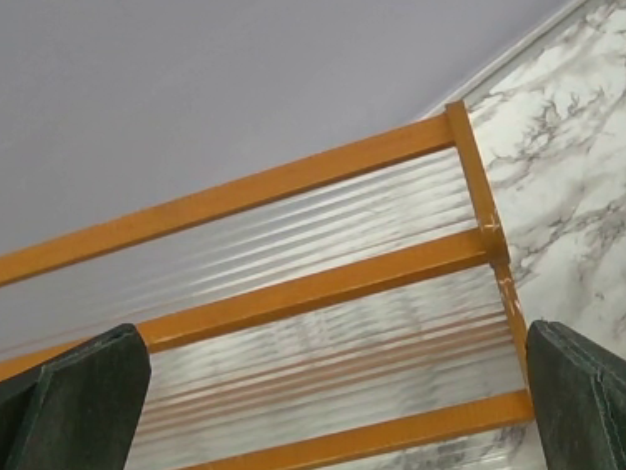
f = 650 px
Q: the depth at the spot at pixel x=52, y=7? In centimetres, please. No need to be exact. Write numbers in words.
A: Fifty-four centimetres
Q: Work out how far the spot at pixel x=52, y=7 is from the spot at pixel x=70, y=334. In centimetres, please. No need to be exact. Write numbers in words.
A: Twenty-six centimetres
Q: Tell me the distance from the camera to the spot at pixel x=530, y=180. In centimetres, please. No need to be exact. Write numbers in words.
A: Sixty-nine centimetres
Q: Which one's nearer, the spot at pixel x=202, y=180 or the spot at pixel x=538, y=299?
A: The spot at pixel x=538, y=299
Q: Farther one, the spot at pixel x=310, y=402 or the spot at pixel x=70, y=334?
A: The spot at pixel x=310, y=402
